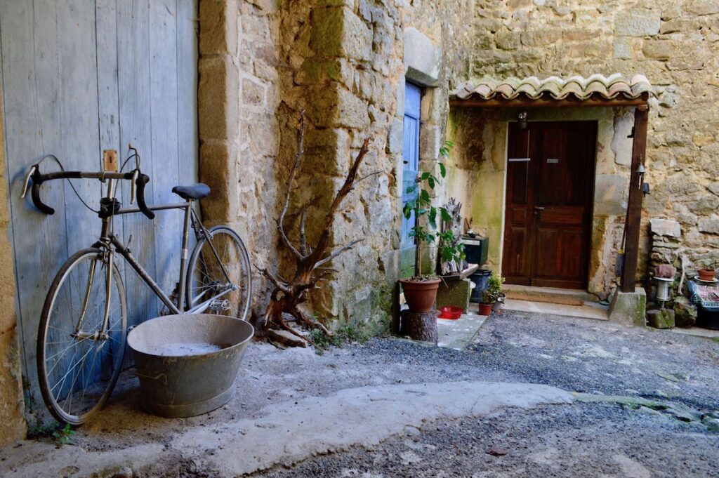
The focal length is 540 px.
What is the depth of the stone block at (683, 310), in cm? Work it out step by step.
Opposite edges: (683, 296), (683, 328)
True size ≈ 33.0 cm
Size in the image = 328 - 296 = 32 px
Distance from the camera = focal length · true size / size in the image = 540 · 33.0 / 32 = 556.9 cm
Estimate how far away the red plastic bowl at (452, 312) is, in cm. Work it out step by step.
Opposite edges: (439, 310), (462, 313)
True size ≈ 22.8 cm
Size in the image = √((462 - 439)² + (313 - 310)²) = 23 px
Distance from the camera = focal length · true size / size in the image = 540 · 22.8 / 23 = 535.3 cm
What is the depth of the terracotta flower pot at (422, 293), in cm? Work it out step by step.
Opposite edges: (399, 280), (440, 280)
True size ≈ 32.6 cm
Size in the image = 440 - 399 = 41 px
Distance from the camera = focal length · true size / size in the image = 540 · 32.6 / 41 = 429.4 cm
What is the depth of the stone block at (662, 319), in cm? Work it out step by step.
Opposite edges: (646, 318), (674, 318)
True size ≈ 28.5 cm
Size in the image = 674 - 646 = 28 px
Distance from the camera = focal length · true size / size in the image = 540 · 28.5 / 28 = 549.6 cm
